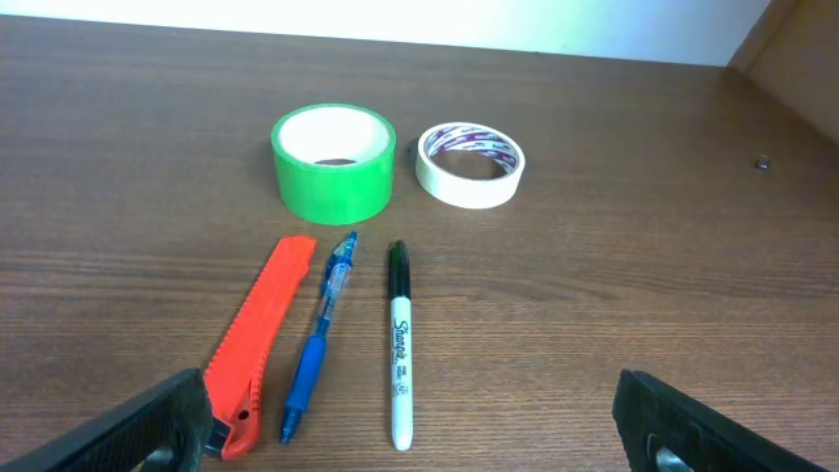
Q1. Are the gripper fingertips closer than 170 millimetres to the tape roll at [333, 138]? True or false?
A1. False.

